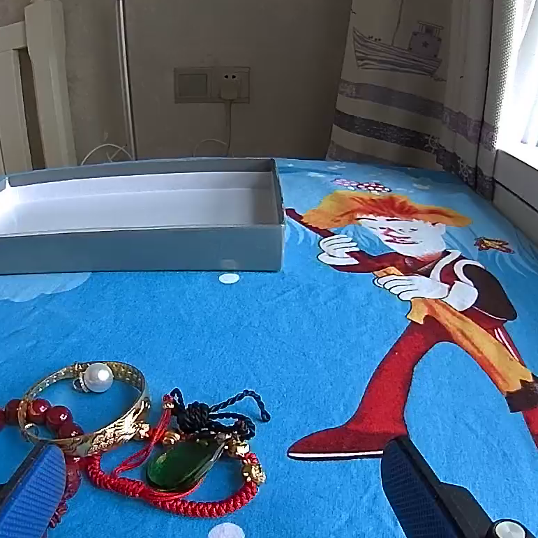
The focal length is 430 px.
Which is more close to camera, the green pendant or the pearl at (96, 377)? the green pendant
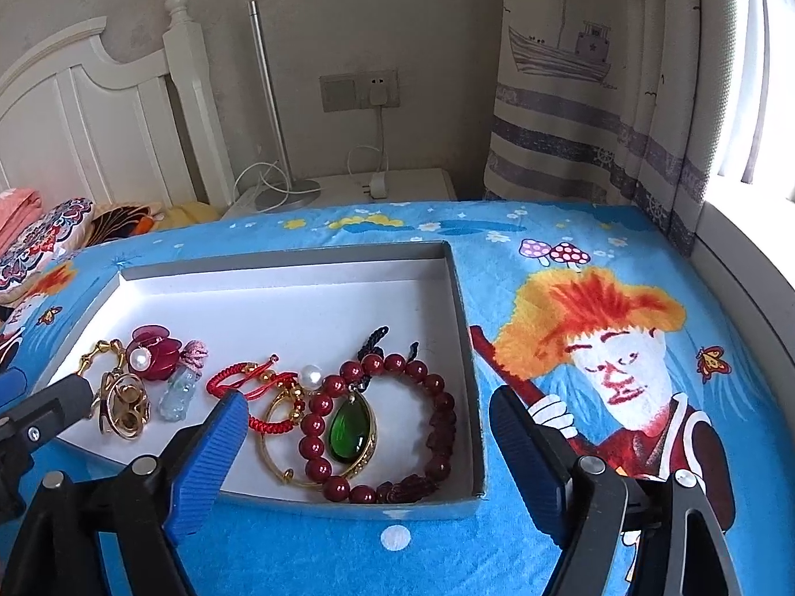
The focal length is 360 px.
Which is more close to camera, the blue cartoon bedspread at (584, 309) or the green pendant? the green pendant
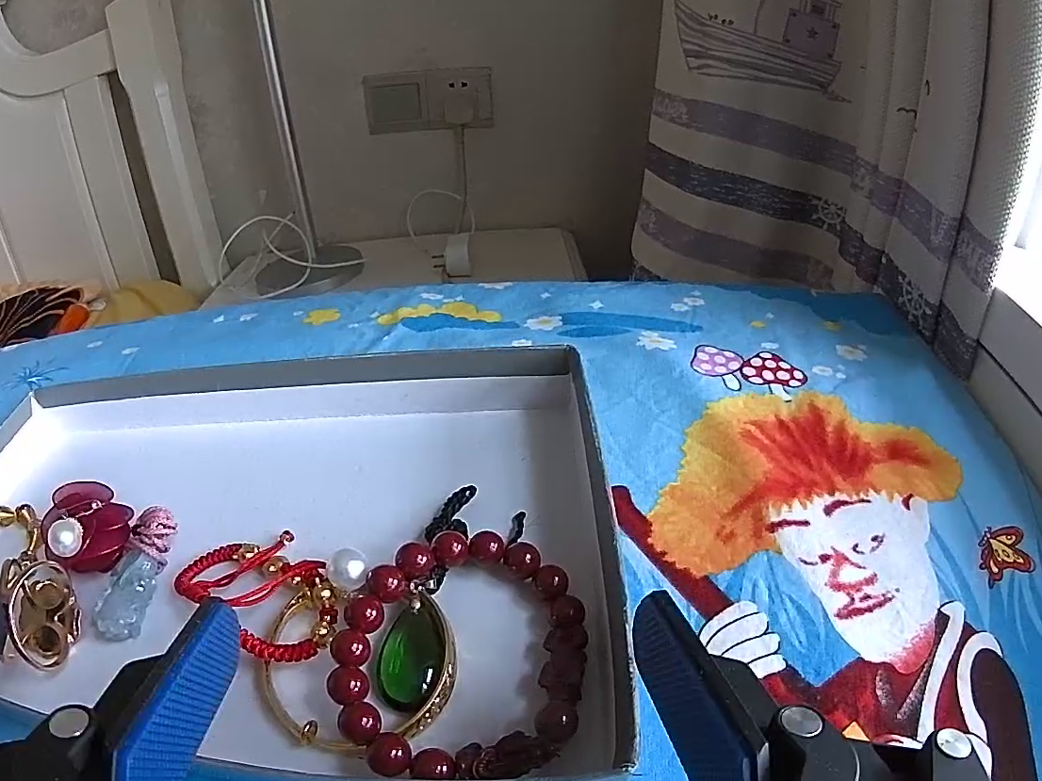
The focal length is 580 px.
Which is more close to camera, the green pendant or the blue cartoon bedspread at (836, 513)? the green pendant
